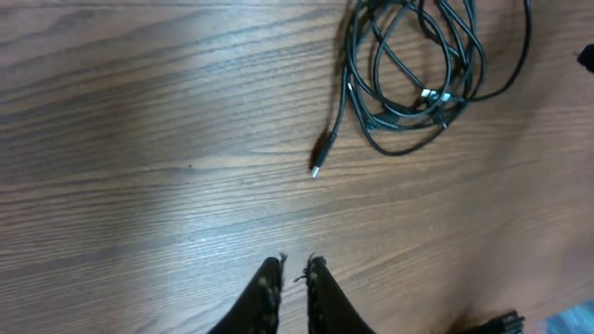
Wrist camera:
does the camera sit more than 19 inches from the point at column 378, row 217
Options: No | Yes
No
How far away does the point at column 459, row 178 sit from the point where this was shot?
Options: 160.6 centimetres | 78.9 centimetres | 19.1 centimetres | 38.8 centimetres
38.8 centimetres
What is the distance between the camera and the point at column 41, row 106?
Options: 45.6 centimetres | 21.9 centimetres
21.9 centimetres
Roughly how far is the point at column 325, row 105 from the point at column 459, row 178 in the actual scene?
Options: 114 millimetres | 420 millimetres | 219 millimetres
219 millimetres
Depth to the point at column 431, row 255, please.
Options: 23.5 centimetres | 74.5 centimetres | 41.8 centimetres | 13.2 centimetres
41.8 centimetres
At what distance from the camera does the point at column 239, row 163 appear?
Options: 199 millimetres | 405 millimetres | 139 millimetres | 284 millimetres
284 millimetres
